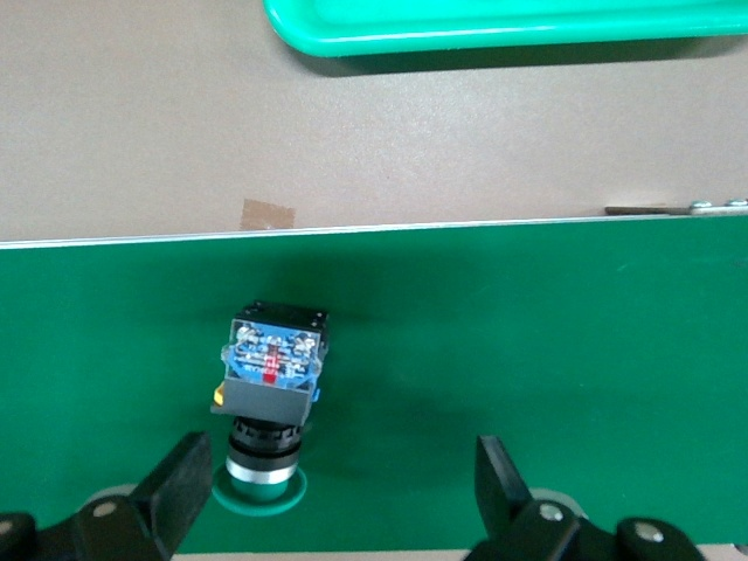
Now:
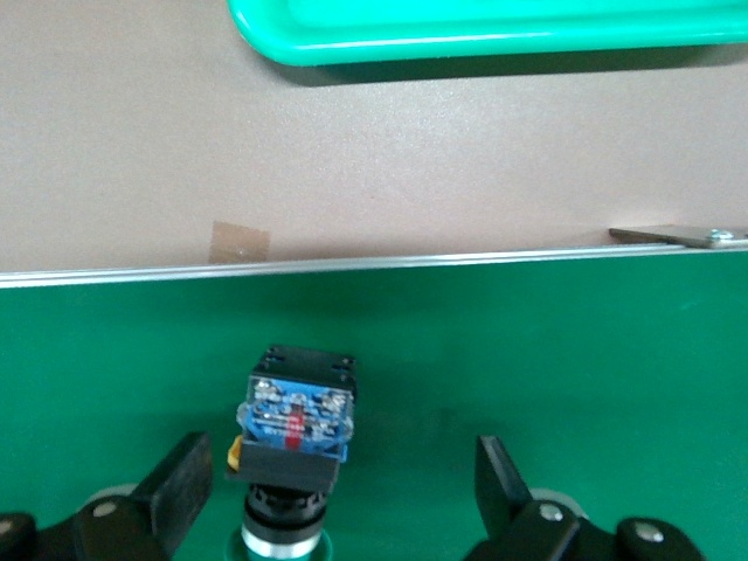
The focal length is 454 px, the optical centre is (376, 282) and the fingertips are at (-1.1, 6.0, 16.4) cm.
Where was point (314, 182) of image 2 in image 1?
[336, 164]
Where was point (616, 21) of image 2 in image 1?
[610, 16]
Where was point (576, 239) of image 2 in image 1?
[574, 213]
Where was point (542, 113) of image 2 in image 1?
[543, 101]
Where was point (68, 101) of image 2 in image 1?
[117, 90]
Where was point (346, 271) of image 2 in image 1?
[348, 233]
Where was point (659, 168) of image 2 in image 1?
[651, 152]
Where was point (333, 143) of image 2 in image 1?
[354, 128]
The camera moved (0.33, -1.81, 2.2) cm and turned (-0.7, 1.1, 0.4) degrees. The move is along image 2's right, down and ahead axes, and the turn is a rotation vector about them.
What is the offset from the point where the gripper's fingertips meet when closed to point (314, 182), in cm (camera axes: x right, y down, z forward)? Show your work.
Match in image 1: (336, 164)
Lens distortion: small
Corrected for the turn = (336, 164) rotated by (0.7, -1.1, -0.4) degrees = (326, 158)
Disparity in y = 158 - 182 = -24 px
Pixels from centre = 158 - 282 = -124 px
Depth = (focal length * move down - pixels from centre * move ahead) / disparity = (454 * (-1.81) - (-124) * 2.2) / (-24) = (-821.74 - (-272.8)) / (-24) = -548.94 / (-24) = 22.9 cm
Right of the camera = (x - centre x) * depth / focal length = (314 - 376) * 22.9 / 454 = -3.1 cm
Down from the camera = (y - centre y) * depth / focal length = (182 - 282) * 22.9 / 454 = -5.0 cm
From the fingertips = (right, down, depth) - fingertips = (-3.1, -5.0, 22.9) - (-1.1, 6.0, 16.4) = (-2.0, -11.0, 6.5) cm
Would the fingertips close on that exact spot? no
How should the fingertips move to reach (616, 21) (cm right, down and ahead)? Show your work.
Match in image 1: (610, 16)
Lens distortion: small
Corrected for the turn = (610, 16) rotated by (0.7, -1.1, -0.4) degrees = (599, 10)
Disparity in x = 599 - 616 = -17 px
Pixels from centre = 599 - 376 = 223 px
Depth = (focal length * move right - pixels from centre * move ahead) / disparity = (454 * 0.33 - 223 * 2.2) / (-17) = (149.82 - 490.6) / (-17) = -340.78 / (-17) = 20.0 cm
Right of the camera ~ 10.7 cm
Down from the camera ~ -11.6 cm
From the fingertips = (right, down, depth) - fingertips = (10.7, -11.6, 20.0) - (-1.1, 6.0, 16.4) = (11.8, -17.6, 3.6) cm
Would the fingertips close on that exact spot? no
